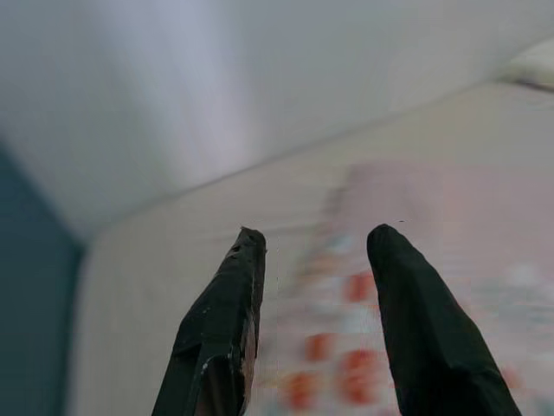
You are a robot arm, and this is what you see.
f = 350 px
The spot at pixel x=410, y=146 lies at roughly 0.855 meters from the camera.
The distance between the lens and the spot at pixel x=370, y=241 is 0.109 meters.
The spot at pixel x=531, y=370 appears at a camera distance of 0.267 meters.
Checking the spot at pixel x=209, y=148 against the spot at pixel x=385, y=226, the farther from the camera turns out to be the spot at pixel x=209, y=148.
